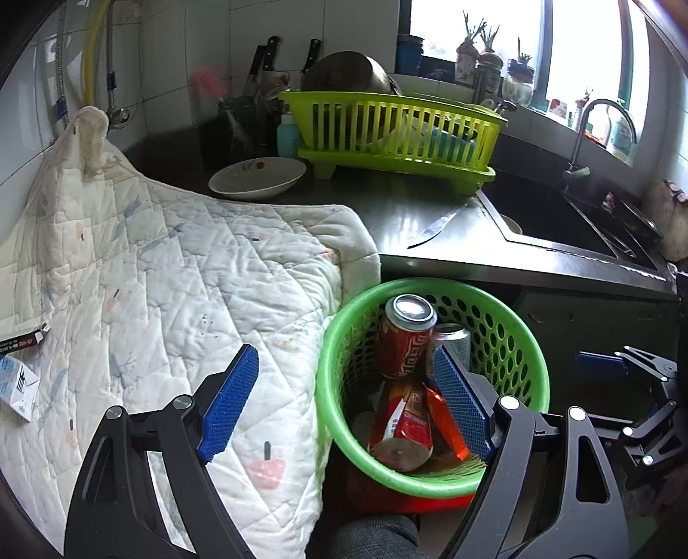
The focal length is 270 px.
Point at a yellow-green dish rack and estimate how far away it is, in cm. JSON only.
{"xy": [371, 130], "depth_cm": 41.7}
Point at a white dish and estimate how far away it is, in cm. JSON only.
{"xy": [261, 177], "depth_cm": 49.2}
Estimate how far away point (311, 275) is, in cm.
28.3
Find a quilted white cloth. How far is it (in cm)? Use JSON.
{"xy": [151, 280], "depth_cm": 26.6}
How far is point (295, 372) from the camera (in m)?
0.206
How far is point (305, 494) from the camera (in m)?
0.156
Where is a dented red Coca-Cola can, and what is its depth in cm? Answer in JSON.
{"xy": [409, 319], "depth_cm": 29.9}
